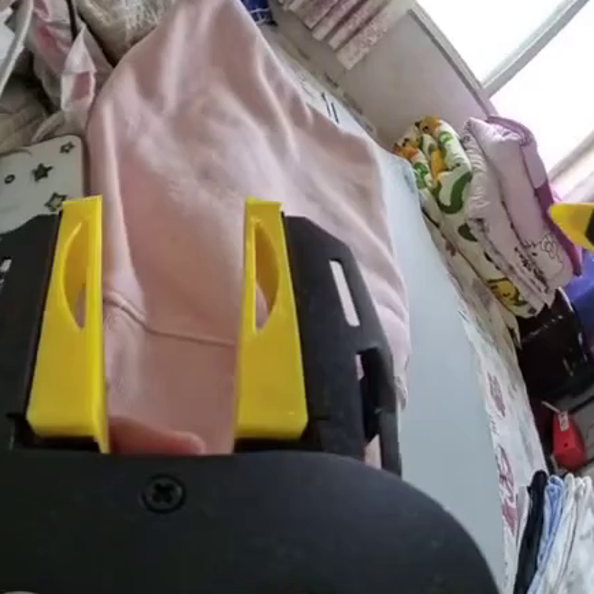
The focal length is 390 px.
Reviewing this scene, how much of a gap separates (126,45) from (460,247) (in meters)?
2.168

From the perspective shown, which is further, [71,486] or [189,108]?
[189,108]

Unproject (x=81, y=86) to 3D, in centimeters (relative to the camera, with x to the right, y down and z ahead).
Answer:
(-18.3, -18.1, 26.4)

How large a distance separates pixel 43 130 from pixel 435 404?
0.895 m

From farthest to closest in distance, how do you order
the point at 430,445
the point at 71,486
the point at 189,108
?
the point at 430,445 → the point at 189,108 → the point at 71,486

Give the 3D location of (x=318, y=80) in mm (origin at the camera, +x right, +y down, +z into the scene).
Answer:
(191, -1271, 2114)

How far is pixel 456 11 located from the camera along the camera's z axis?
2.338 m

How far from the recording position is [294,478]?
6.0 centimetres

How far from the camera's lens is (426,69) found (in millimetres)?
2449

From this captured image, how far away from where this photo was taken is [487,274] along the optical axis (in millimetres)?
2307

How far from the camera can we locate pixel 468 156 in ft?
6.868

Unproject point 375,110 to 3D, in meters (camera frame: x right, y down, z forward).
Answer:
(0.638, -1.298, 2.629)

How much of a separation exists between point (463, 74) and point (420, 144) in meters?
0.760

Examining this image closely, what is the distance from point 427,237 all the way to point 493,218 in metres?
0.546

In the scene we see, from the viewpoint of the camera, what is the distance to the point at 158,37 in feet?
1.069

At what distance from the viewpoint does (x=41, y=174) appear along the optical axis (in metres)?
0.245

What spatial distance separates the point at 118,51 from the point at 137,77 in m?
0.118

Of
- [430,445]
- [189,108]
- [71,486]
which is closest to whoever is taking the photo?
[71,486]

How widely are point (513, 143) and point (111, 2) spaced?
214.2cm

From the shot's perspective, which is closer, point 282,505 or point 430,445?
point 282,505

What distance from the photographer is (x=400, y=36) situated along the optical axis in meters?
2.302

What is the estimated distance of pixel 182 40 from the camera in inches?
13.80
